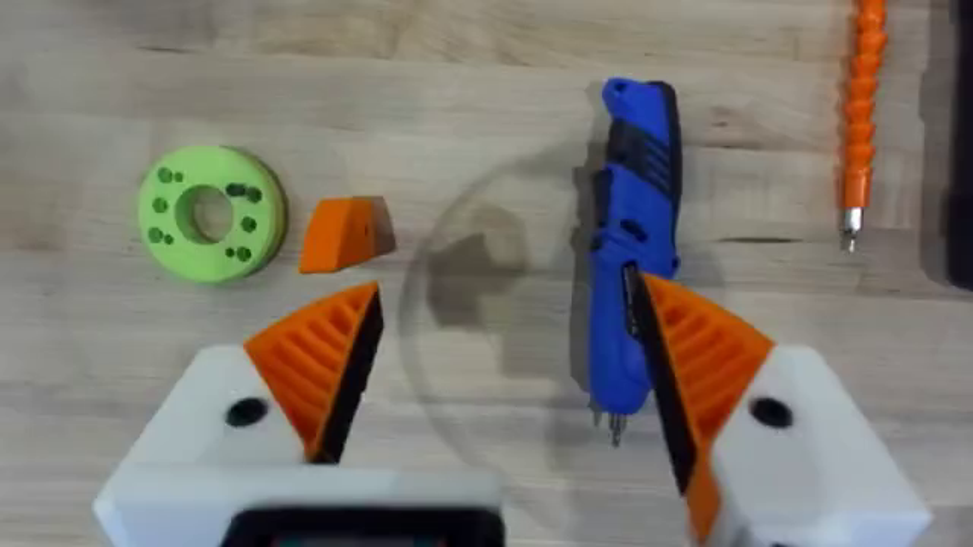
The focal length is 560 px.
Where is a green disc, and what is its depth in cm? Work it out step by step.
Location: (201, 167)
Opposite edges: (139, 214), (285, 214)
Size in the image = 285 - 139 = 146 px
Actual size ≈ 9.1 cm
Distance = focal length · actual size / size in the image = 560 · 9.1 / 146 = 34.9 cm
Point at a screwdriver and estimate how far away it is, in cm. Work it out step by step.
Location: (636, 183)
Opposite edges: (628, 416), (641, 82)
Size in the image = √((641 - 628)² + (416 - 82)²) = 334 px
Actual size ≈ 20.2 cm
Distance = focal length · actual size / size in the image = 560 · 20.2 / 334 = 33.9 cm
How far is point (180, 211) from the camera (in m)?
0.36
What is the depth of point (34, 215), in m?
0.38
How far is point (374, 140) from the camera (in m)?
0.37
